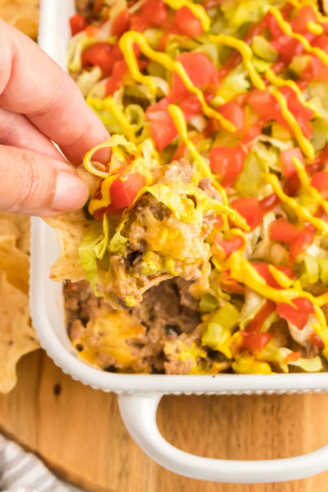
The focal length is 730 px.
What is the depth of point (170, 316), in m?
0.314
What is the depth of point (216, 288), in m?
0.309
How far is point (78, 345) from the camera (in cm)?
30.6
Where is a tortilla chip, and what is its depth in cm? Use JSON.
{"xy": [71, 236], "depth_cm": 26.5}
